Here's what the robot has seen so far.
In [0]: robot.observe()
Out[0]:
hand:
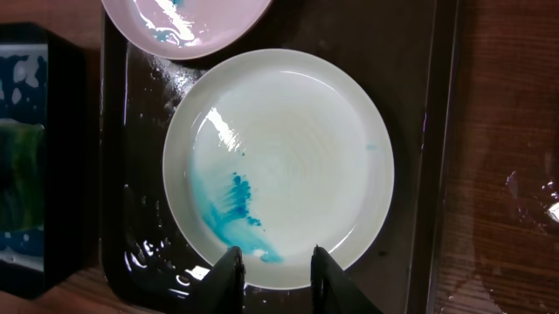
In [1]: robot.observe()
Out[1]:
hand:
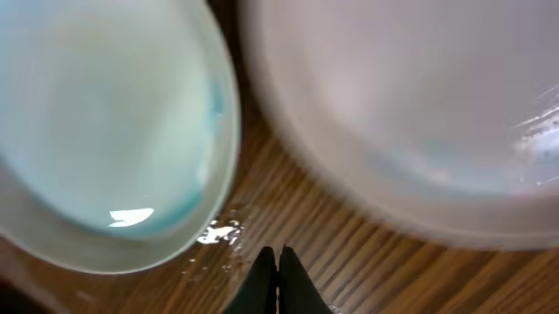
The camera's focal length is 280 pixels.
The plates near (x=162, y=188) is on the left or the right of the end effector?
left
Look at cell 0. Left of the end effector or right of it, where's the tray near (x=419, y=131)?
right
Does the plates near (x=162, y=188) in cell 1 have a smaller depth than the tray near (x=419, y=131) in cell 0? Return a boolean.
True
